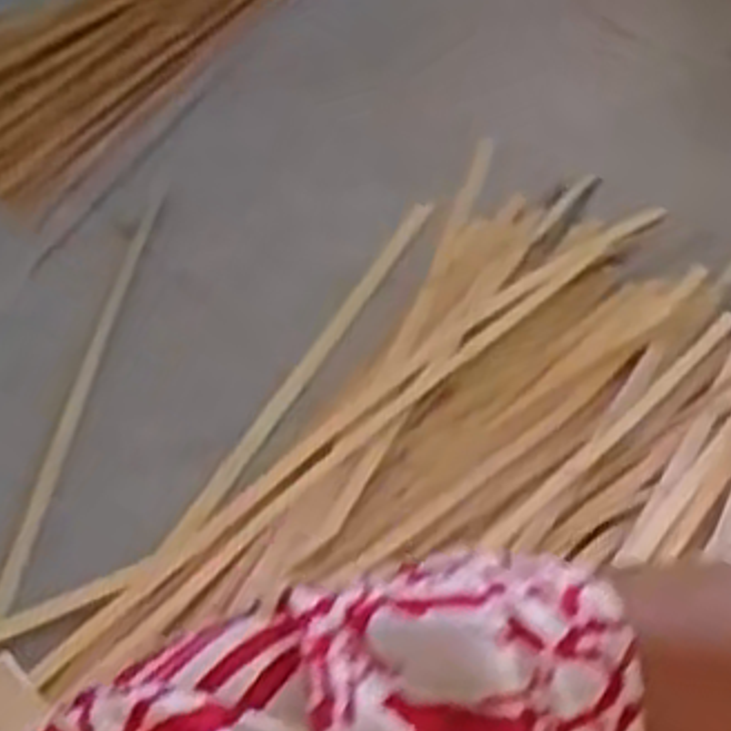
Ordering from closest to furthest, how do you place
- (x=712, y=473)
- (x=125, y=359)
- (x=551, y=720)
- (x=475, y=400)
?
(x=551, y=720) < (x=712, y=473) < (x=475, y=400) < (x=125, y=359)

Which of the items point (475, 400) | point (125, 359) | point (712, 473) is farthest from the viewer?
point (125, 359)

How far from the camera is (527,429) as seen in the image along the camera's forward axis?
1.191 m

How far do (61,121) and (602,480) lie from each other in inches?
30.74

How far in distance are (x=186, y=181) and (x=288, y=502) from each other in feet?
1.468

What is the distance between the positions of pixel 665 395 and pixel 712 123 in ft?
1.165

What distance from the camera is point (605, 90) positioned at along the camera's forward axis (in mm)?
1456

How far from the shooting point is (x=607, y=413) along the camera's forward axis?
117.8 centimetres

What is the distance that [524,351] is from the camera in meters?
1.258

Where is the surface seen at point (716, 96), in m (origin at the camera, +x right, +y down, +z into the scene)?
(0.343, -0.263, 1.425)

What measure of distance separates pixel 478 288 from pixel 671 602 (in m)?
0.984

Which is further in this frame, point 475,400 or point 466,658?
point 475,400

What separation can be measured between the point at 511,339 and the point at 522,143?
22.9 centimetres

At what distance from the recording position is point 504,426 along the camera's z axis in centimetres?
120.1

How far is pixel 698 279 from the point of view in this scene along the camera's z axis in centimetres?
124.7

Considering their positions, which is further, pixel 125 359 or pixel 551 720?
pixel 125 359

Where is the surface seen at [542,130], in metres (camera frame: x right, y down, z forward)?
(0.170, -0.226, 1.411)

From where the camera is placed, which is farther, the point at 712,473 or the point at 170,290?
the point at 170,290

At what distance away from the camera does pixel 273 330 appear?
5.177 feet

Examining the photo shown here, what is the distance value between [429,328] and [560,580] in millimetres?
967

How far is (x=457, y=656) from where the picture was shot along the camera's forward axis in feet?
1.015

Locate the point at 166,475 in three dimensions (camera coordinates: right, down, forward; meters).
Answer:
(-0.179, 0.100, 1.356)

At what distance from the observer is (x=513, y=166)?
137.5cm
